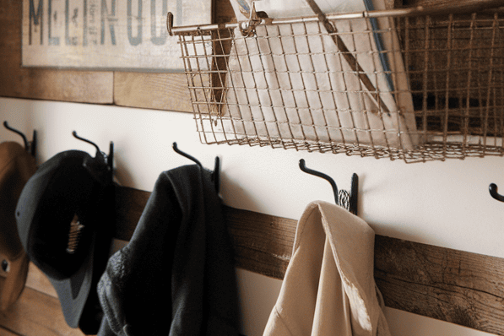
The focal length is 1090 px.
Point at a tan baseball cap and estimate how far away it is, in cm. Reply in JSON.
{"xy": [3, 213], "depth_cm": 158.2}
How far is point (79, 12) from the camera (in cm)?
151.5
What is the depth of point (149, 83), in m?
1.395
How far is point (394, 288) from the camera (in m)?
1.104
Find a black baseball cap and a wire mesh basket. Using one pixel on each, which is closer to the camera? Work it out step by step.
Black baseball cap: at (69, 229), depth ~ 138.4 cm
Wire mesh basket: at (376, 82), depth ~ 93.2 cm
Depths: 93.2 < 138.4
Answer: wire mesh basket
